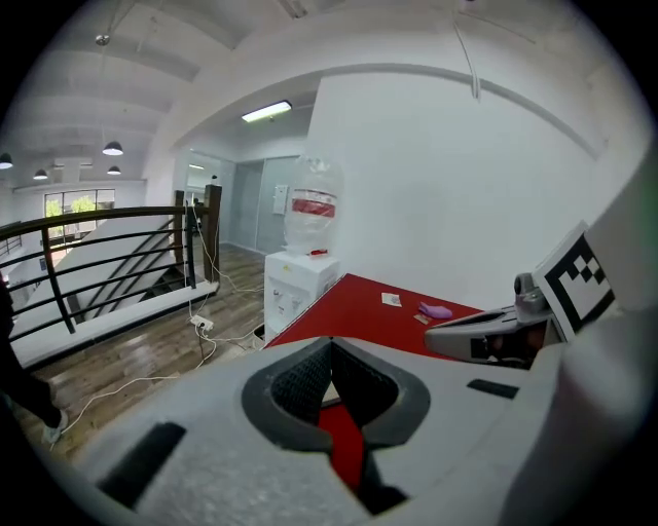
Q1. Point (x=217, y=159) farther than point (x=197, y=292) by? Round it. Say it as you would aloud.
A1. one hundred seventy-six centimetres

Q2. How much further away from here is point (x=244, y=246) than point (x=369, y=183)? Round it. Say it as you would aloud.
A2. three hundred twenty-six centimetres

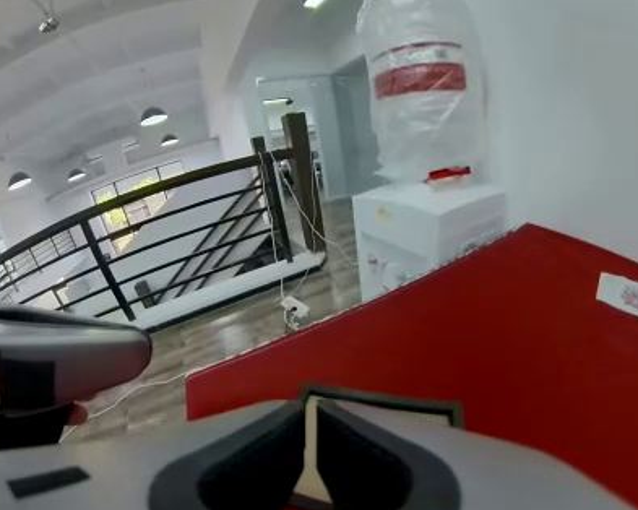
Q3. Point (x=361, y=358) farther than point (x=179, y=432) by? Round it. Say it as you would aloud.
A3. twenty-one centimetres

